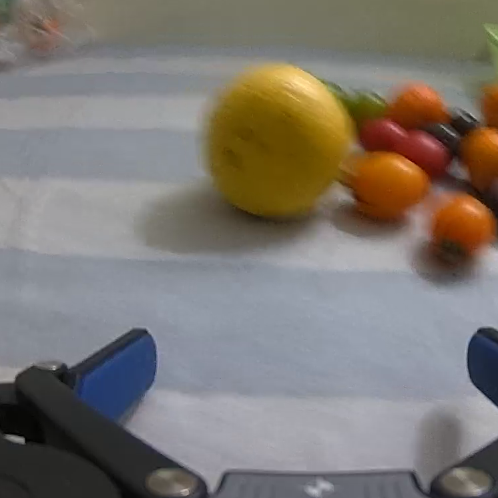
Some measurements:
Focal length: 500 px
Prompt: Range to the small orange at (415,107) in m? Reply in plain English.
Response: Roughly 0.278 metres from the viewpoint.

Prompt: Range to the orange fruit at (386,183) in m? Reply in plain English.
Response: Roughly 0.221 metres from the viewpoint.

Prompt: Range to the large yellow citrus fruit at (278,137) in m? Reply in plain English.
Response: Roughly 0.197 metres from the viewpoint.

